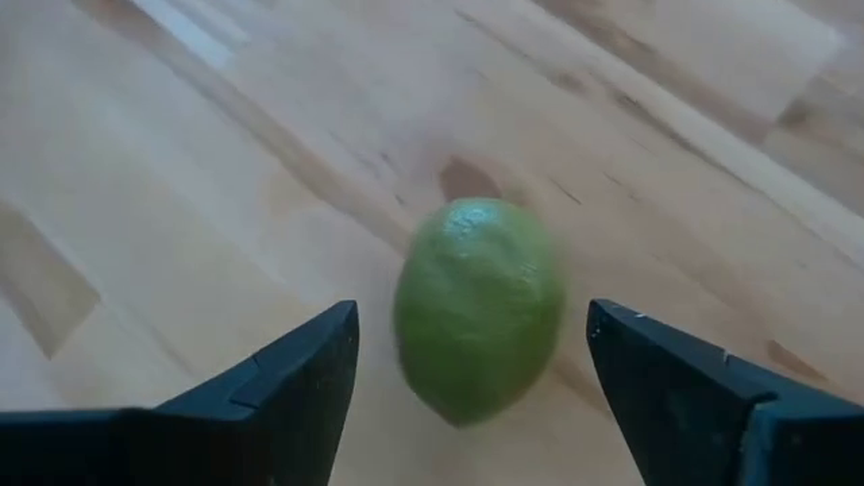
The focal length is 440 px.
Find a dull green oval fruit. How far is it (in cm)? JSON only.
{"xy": [478, 308], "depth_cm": 11.3}
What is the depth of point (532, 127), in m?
0.146
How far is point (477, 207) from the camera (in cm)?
12.4
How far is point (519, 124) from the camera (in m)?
0.147
